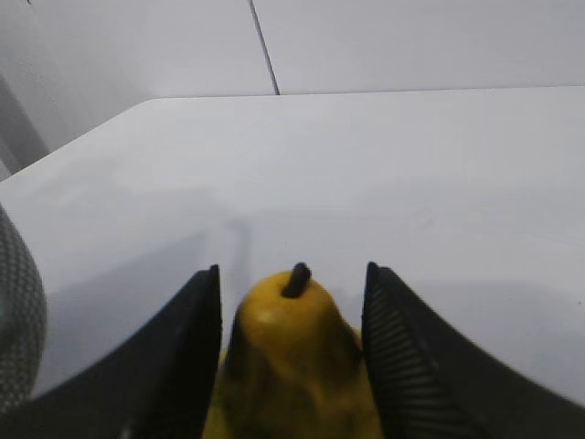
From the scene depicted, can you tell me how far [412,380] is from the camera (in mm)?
79

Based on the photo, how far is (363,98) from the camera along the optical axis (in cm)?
43.6

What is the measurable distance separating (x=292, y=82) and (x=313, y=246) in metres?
0.270

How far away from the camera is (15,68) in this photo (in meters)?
0.761

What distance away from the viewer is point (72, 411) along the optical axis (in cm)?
6.2

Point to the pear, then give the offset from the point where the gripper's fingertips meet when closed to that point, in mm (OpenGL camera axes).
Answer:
(297, 367), offset (2, -12, 19)

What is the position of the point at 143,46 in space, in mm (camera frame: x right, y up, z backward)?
(-196, 202, -583)

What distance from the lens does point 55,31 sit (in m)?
0.654

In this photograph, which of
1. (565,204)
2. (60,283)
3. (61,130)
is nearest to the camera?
(565,204)

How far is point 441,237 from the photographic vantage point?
0.245 metres

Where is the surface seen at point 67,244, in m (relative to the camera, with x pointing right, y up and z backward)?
(-0.182, -0.034, -0.363)

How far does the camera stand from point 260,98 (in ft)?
1.730

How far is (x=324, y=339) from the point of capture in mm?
106

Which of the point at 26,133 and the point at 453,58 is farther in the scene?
the point at 26,133

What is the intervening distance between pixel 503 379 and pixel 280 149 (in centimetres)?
33.9

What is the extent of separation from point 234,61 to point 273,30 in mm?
80

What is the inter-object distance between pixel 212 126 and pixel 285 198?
20.9 centimetres

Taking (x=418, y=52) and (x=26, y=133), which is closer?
(x=418, y=52)
